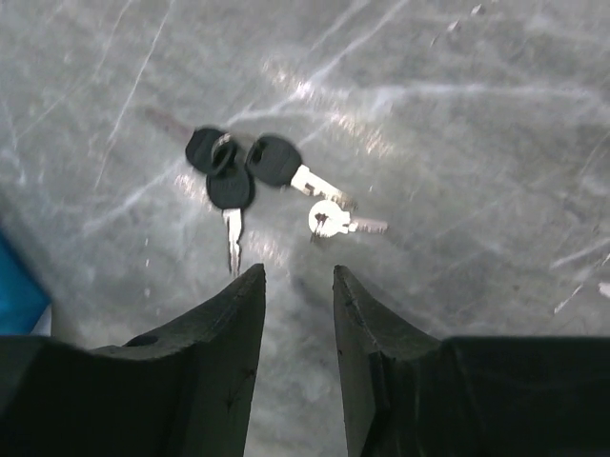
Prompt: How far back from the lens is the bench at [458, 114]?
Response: 15.8 centimeters.

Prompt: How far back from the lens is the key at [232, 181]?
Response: 17.4 centimeters.

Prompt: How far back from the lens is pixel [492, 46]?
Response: 15.4 centimeters.

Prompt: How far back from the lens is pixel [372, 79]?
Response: 16.3 centimeters.

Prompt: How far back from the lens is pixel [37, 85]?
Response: 19.5 centimeters.

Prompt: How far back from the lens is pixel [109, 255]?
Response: 19.4 centimeters.

